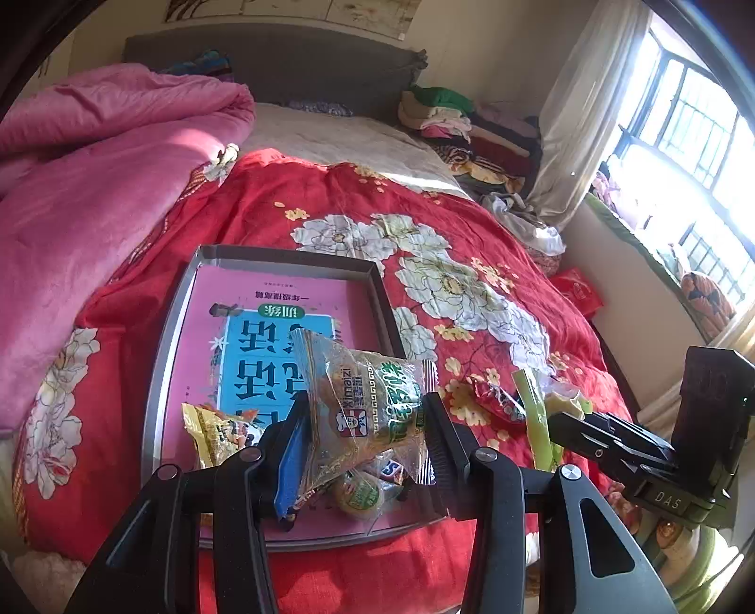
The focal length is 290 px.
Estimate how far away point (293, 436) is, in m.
0.089
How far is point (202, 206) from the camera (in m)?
0.384
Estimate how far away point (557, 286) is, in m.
1.415
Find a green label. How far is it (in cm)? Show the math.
Location: (289, 312)
Endpoints: (257, 309), (304, 313)
Span in the image = sqrt((304 - 257)^2 + (313 - 309)^2) = 47 px
Physical span ≈ 5.2 cm
Depth = focal length * physical span / span in the image = 290 * 5.2 / 47 = 32.1 cm
